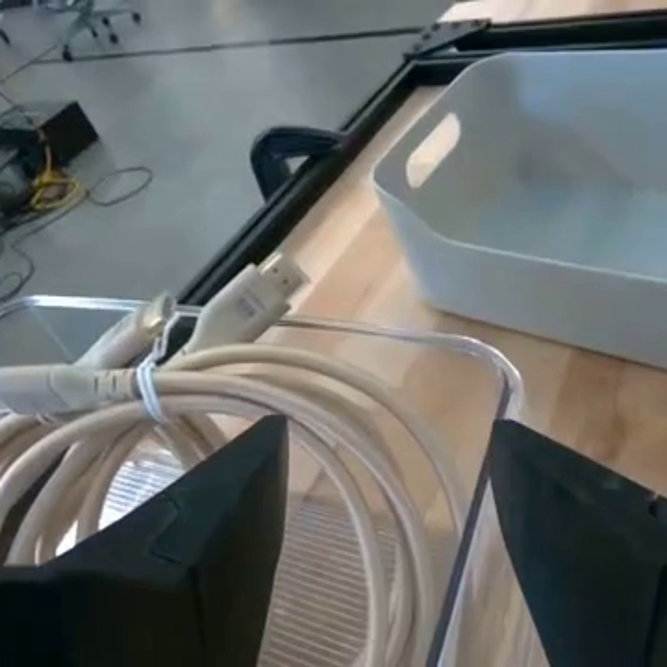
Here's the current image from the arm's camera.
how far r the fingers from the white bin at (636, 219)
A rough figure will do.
11 inches.
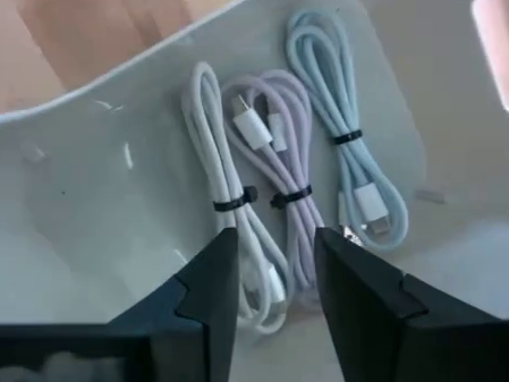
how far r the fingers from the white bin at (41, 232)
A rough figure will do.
3 inches.
